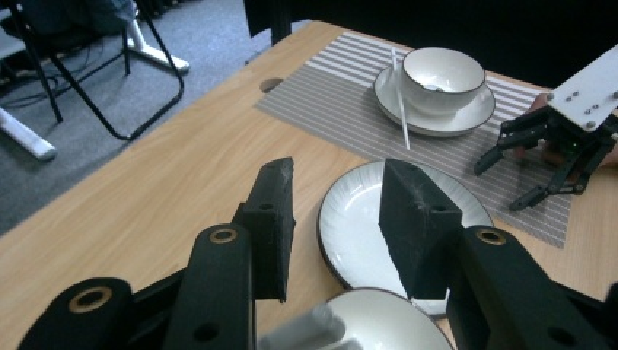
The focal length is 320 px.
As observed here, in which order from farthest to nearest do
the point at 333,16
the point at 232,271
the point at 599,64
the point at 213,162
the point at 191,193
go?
the point at 333,16 → the point at 213,162 → the point at 191,193 → the point at 599,64 → the point at 232,271

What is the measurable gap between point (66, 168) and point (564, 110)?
1.557 meters

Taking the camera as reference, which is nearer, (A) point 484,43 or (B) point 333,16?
(A) point 484,43

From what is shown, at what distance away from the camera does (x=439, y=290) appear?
8.0 cm

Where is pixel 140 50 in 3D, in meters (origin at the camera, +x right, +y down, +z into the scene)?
(-0.925, -0.690, 1.735)

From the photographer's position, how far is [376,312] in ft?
0.767

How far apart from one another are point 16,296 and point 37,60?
4.094 feet

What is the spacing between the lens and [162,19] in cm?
206.1

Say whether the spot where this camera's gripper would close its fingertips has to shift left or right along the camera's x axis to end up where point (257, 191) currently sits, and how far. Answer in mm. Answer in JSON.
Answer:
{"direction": "left", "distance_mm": 25}

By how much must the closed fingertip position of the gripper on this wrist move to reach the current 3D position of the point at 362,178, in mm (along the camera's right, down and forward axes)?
(53, -3, 264)

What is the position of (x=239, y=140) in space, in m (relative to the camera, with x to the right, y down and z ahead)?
(-0.099, -0.050, 0.460)

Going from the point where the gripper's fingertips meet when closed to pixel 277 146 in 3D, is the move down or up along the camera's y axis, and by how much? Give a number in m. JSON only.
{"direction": "up", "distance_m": 0.048}

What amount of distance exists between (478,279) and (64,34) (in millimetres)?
1404

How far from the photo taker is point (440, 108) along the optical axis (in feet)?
1.428

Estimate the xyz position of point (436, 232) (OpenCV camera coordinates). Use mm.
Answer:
(31, 14, 75)

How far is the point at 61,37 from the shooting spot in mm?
1053

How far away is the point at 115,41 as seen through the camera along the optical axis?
6.150 feet

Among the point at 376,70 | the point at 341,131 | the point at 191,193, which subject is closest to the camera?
the point at 191,193

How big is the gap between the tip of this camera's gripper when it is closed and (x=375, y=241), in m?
0.245

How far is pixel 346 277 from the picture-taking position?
0.293 meters

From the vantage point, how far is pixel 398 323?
0.235 metres

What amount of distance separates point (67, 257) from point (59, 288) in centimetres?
3.5

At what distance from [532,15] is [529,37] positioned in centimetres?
7.7

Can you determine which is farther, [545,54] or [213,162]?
[545,54]

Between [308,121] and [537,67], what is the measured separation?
1.175m

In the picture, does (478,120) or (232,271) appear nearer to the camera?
(232,271)

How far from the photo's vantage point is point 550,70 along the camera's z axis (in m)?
1.181
